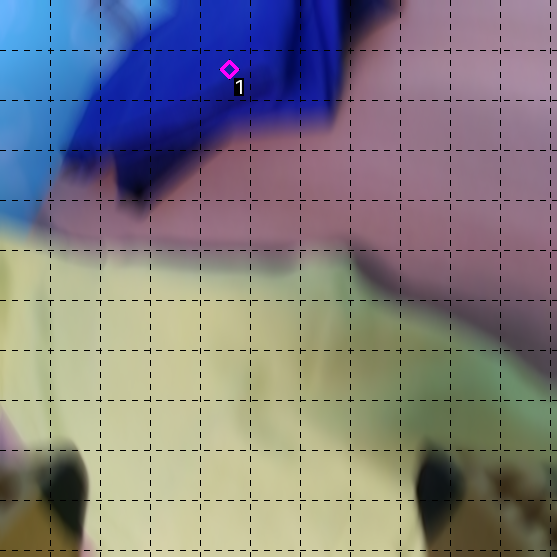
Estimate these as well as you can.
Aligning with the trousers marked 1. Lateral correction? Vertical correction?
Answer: 1.8 cm left; 11.2 cm up
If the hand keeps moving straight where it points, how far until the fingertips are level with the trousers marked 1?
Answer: 22.6 cm
